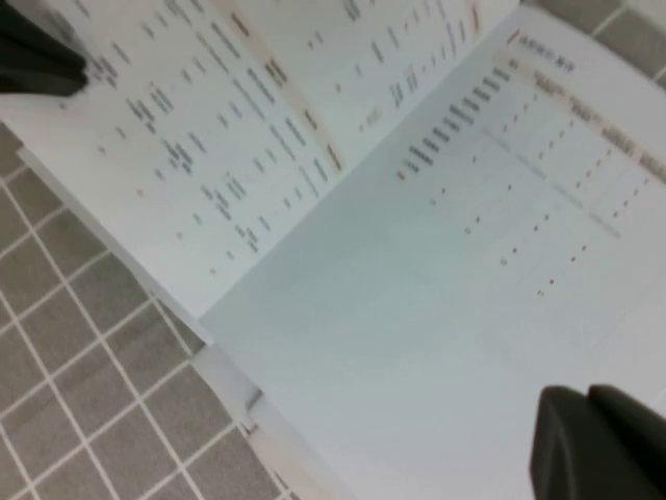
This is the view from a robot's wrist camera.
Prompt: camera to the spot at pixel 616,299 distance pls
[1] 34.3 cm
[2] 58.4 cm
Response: 1

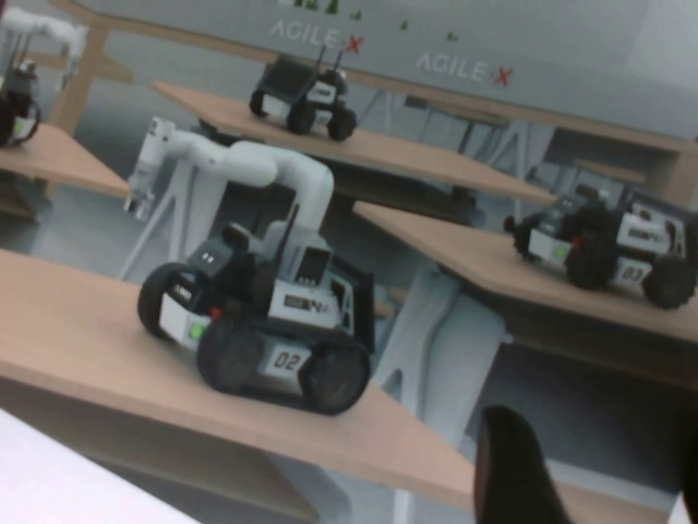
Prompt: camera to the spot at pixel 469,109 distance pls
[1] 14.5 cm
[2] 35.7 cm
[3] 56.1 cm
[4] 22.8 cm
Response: 1

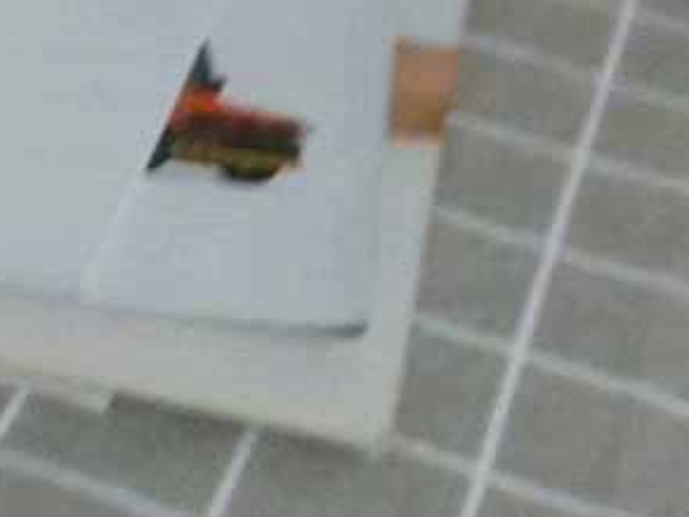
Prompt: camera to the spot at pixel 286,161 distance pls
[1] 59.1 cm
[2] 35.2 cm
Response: 2

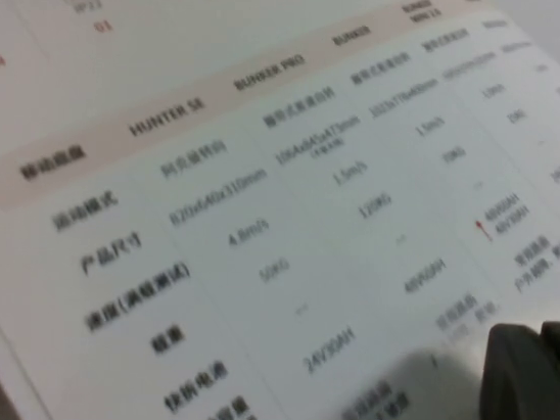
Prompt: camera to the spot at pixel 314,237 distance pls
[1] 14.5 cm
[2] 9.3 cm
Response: 1

